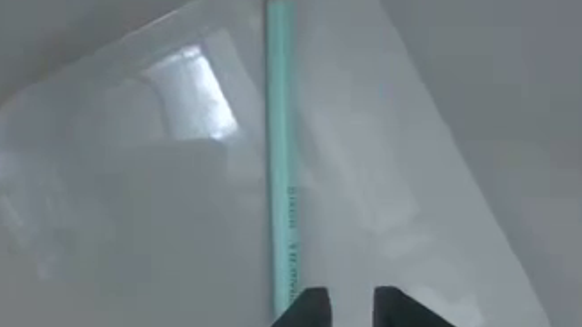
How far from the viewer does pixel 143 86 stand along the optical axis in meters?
0.159

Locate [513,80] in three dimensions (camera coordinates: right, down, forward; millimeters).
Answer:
(56, -20, 145)

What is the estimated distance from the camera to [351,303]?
0.168m

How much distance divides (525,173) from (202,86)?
0.302ft

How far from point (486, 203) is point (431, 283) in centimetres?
3.0

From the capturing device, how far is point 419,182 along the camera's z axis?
174mm

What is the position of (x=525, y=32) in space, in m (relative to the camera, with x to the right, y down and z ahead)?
(0.054, -0.030, 0.136)

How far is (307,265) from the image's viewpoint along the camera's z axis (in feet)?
0.543

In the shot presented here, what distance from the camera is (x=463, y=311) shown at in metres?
0.175

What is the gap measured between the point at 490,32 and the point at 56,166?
0.117 meters

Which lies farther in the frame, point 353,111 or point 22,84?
point 353,111

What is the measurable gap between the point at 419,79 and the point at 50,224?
113 millimetres

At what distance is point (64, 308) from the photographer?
151 millimetres

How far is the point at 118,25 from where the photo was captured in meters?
0.152

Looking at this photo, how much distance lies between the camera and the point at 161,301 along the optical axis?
0.158 m

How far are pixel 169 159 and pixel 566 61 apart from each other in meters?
0.102

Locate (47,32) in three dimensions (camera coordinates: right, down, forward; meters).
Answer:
(-0.055, -0.029, 0.132)

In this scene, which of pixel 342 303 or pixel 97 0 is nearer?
pixel 97 0

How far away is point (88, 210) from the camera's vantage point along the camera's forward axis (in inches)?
6.11

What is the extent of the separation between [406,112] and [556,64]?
0.161 ft

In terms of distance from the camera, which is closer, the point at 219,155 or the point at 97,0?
the point at 97,0
